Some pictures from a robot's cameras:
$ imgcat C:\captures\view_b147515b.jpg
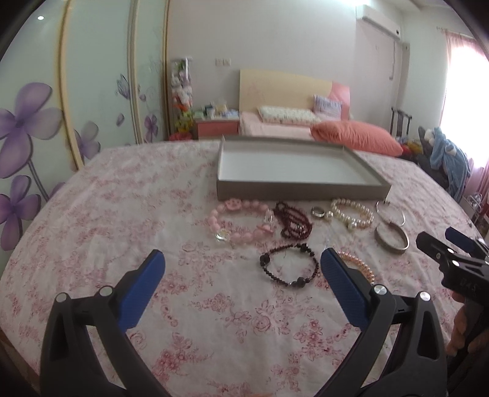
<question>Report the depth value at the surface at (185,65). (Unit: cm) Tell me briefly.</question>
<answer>About 158.3 centimetres from the camera.</answer>
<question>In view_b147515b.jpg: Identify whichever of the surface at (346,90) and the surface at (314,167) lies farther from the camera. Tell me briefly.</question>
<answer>The surface at (346,90).</answer>
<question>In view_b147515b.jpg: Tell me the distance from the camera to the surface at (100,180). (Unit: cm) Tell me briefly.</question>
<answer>Maybe 31.3 centimetres.</answer>
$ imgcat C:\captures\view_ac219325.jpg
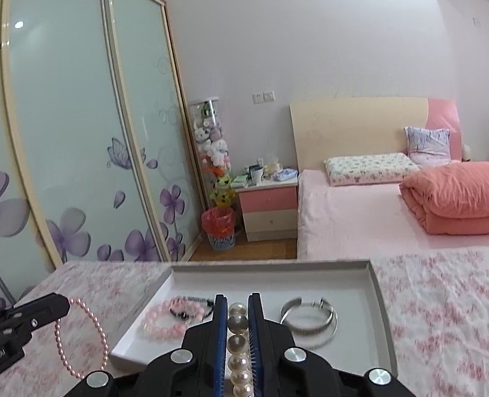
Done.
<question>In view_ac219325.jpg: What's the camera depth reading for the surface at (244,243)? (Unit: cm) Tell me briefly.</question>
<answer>Depth: 216.4 centimetres.</answer>
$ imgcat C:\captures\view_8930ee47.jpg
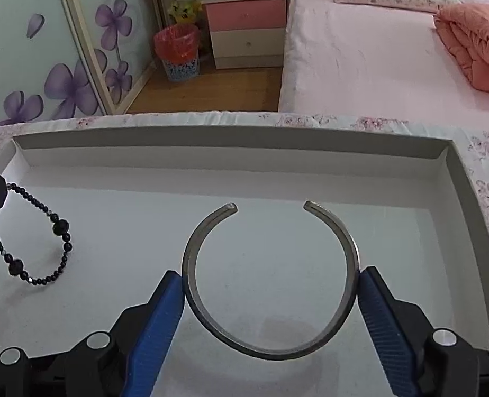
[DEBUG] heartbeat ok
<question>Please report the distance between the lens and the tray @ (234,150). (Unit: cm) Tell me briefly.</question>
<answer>The camera is 19.6 centimetres from the tray @ (234,150).</answer>
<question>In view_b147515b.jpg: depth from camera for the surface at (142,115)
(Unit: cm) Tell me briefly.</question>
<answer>Around 136.4 centimetres.</answer>
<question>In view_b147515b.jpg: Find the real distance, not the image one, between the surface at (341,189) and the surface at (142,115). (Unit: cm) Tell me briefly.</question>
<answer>167.5 centimetres or so.</answer>
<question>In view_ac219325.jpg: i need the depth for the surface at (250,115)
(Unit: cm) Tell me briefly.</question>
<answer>222.4 centimetres, roughly.</answer>
